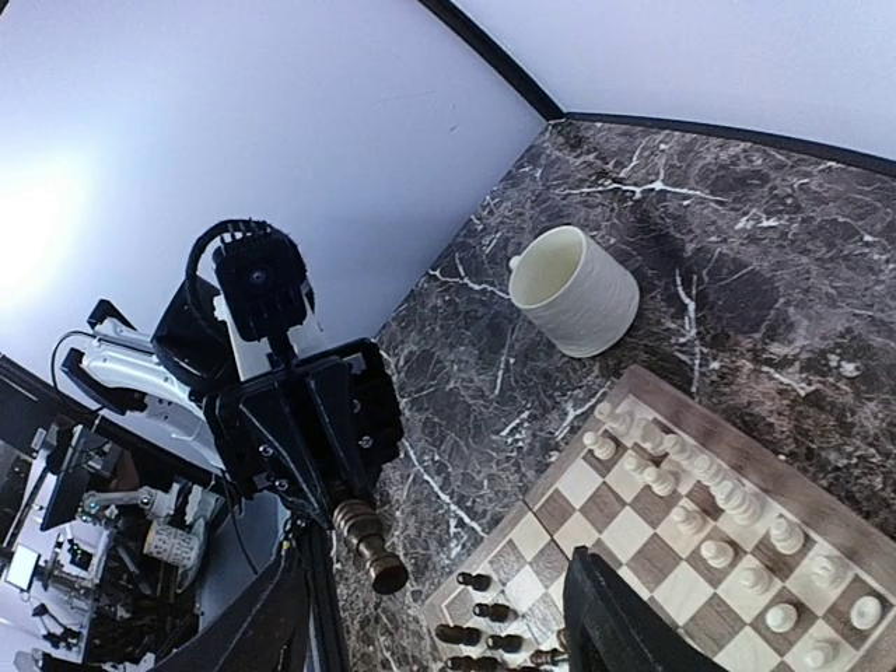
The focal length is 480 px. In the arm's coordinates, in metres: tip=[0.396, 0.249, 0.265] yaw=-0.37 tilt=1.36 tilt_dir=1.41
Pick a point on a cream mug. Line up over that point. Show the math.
Cream mug: at (570, 287)
Spot straight below the gripper: (715, 639)
Offset right in the picture ≈ -0.009 m
Offset up in the picture ≈ 0.275 m
Picture right, in the arm's axes = (cos(yaw), sin(yaw)) = (cos(-0.37), sin(-0.37)) = (0.932, -0.362)
Picture up, in the arm's axes = (-sin(yaw), cos(yaw)) = (0.362, 0.932)
Move = offset right × picture right + offset up × picture up = -0.009 × (0.932, -0.362) + 0.275 × (0.362, 0.932) = (0.091, 0.260) m
New position = tip + move = (0.396, 0.249) + (0.091, 0.260) = (0.487, 0.509) m
Length of the move = √(0.091² + 0.260²) = 0.275 m
Lined up already (within 0.02 m)? 0.275 ≥ 0.02, so no
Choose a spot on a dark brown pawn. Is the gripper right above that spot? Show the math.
Dark brown pawn: at (496, 612)
Spot straight below the gripper: (715, 639)
Offset right in the picture ≈ -0.154 m
Offset up in the picture ≈ 0.063 m
Picture right, in the arm's axes = (cos(yaw), sin(yaw)) = (cos(-0.37), sin(-0.37)) = (0.932, -0.362)
Picture up, in the arm's axes = (-sin(yaw), cos(yaw)) = (0.362, 0.932)
Move = offset right × picture right + offset up × picture up = -0.154 × (0.932, -0.362) + 0.063 × (0.362, 0.932) = (-0.121, 0.114) m
New position = tip + move = (0.396, 0.249) + (-0.121, 0.114) = (0.275, 0.363) m
Length of the move = √((-0.121)² + 0.114²) = 0.166 m
Lined up (within 0.02 m)? 0.166 ≥ 0.02, so no
